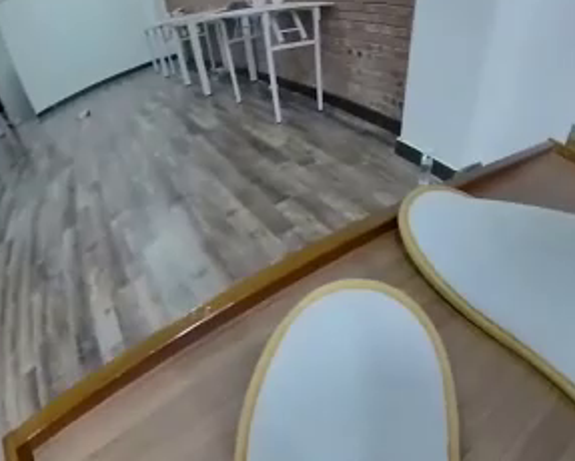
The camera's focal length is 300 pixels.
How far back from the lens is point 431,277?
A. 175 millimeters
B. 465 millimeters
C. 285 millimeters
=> A
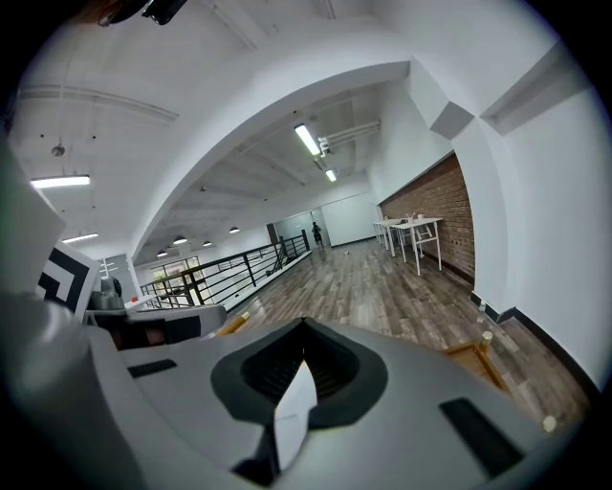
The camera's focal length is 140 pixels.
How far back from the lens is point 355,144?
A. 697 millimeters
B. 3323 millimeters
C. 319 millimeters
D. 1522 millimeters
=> B
